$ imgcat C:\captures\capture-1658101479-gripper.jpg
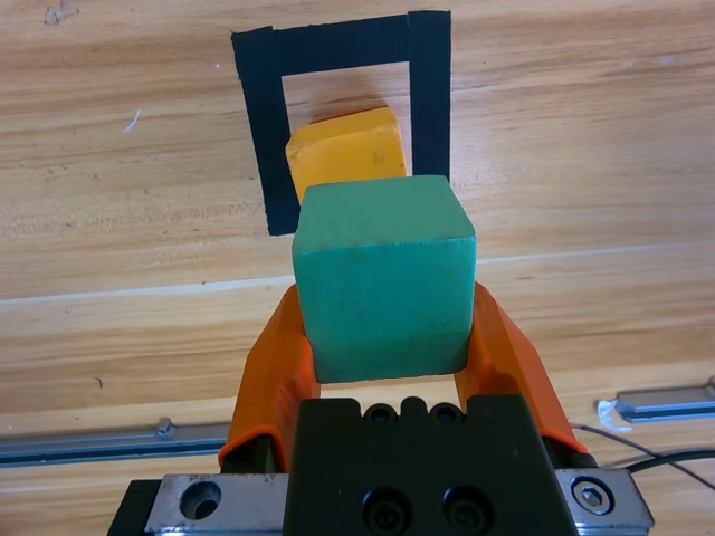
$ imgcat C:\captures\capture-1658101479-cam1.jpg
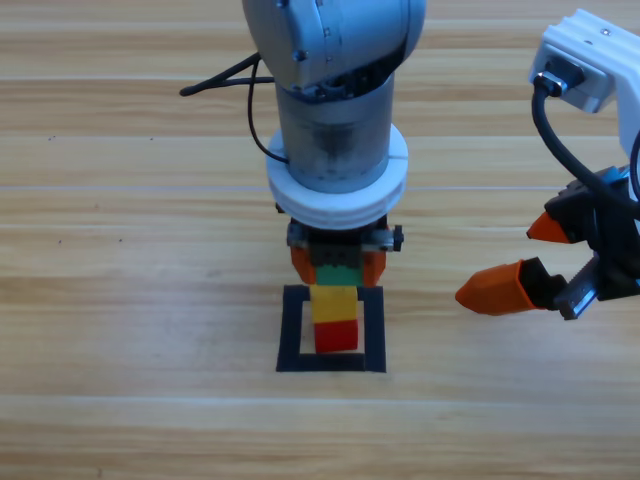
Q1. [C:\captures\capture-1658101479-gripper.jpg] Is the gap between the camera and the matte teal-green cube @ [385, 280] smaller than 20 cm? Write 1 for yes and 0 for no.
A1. 1

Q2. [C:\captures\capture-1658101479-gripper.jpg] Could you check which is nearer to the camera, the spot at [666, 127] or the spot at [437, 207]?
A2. the spot at [437, 207]

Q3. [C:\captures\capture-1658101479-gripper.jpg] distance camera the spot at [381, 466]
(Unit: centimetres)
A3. about 6.8 cm

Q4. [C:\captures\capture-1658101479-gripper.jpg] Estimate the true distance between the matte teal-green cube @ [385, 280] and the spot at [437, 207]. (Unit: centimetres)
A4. about 2.3 cm

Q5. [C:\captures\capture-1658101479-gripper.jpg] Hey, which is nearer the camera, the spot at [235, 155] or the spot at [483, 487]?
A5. the spot at [483, 487]

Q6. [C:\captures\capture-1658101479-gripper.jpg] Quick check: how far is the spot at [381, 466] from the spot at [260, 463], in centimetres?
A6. about 2.6 cm

